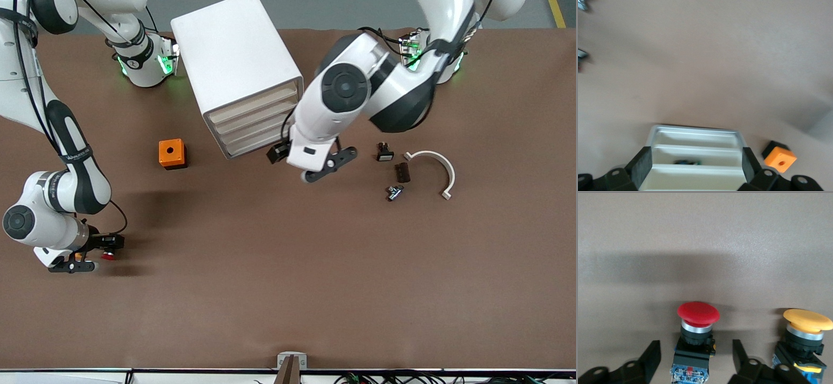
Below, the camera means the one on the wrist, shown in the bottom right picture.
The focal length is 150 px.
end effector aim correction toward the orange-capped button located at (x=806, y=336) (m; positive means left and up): -0.10, +0.02
